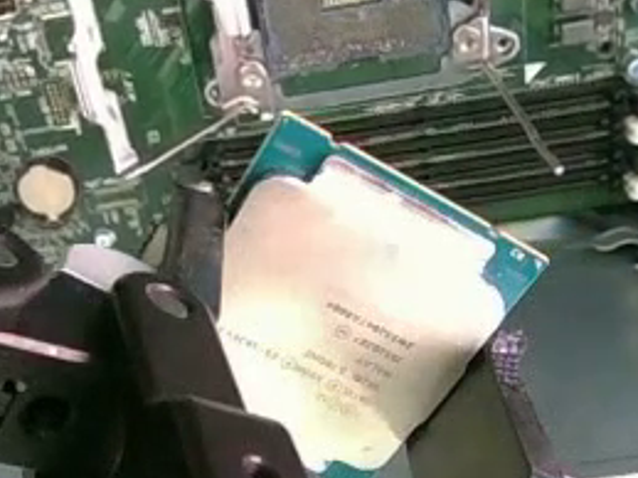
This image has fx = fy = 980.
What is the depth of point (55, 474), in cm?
11.0
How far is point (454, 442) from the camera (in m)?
0.15
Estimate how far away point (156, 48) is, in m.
0.32
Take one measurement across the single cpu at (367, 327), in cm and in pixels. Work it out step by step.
Real size ≈ 4.3 cm
Opposite edges: (223, 241), (456, 380)
Apparent size = √((456 - 223)² + (380 - 241)²) = 271 px
